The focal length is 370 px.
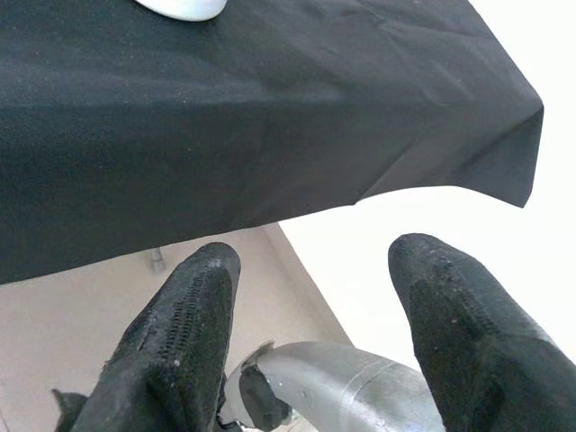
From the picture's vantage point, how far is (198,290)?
75 mm

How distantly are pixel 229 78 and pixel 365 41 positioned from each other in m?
0.127

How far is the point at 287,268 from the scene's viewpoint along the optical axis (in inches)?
37.32

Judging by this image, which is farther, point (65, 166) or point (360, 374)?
point (360, 374)

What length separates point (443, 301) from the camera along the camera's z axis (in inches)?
2.84

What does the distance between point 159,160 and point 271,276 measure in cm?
77.3

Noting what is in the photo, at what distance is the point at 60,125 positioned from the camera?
0.132 m

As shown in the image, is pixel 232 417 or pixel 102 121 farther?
pixel 232 417

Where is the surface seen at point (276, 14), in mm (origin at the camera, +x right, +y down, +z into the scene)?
(-8, -122, 220)

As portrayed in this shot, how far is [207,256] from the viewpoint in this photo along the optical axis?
91 millimetres

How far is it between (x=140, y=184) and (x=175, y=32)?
73mm

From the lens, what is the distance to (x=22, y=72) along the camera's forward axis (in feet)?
0.417

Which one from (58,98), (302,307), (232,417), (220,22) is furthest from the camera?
(302,307)

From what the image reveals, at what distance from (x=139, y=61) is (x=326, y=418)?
354 mm

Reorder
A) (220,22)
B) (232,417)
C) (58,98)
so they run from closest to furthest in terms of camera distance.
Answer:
(58,98) → (220,22) → (232,417)

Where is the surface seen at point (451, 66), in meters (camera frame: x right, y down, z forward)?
(0.136, -0.127, 0.307)

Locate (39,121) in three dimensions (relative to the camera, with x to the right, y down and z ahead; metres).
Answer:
(-0.087, -0.033, 0.127)

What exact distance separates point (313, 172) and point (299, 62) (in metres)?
0.068

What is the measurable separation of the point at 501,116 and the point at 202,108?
29.7cm

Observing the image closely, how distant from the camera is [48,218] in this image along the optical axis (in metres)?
0.151

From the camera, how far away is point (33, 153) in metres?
0.130

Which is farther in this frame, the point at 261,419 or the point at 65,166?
the point at 261,419

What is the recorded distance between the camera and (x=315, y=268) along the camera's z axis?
0.946 meters
